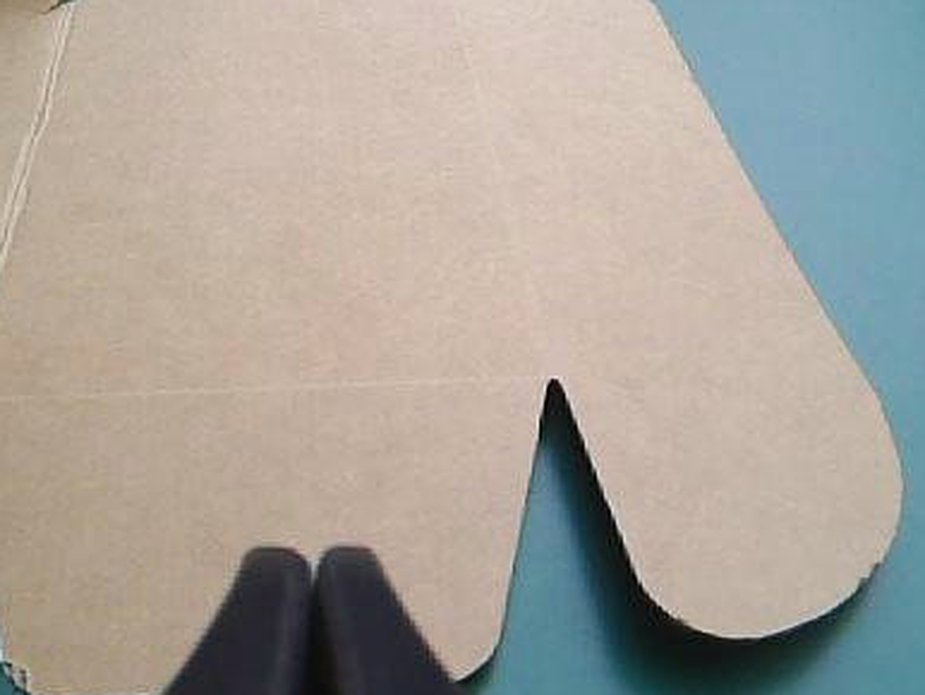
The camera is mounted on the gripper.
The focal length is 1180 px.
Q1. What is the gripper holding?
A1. The gripper's fingers are closed together and don't appear to be holding anything.

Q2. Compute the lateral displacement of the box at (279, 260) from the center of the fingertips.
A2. Left 0.8 centimetres

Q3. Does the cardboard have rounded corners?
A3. Yes, it does.

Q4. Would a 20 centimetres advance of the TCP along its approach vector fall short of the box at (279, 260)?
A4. Yes

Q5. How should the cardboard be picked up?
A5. Pinch it by an edge.

